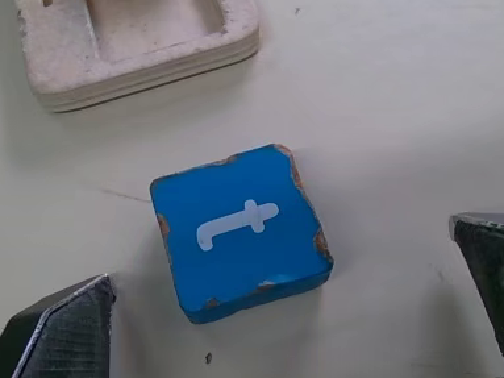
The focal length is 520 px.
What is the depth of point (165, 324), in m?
0.111
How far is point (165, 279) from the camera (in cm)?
11.4
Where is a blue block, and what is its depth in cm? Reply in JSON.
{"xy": [240, 228], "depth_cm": 10.7}
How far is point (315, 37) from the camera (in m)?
0.135
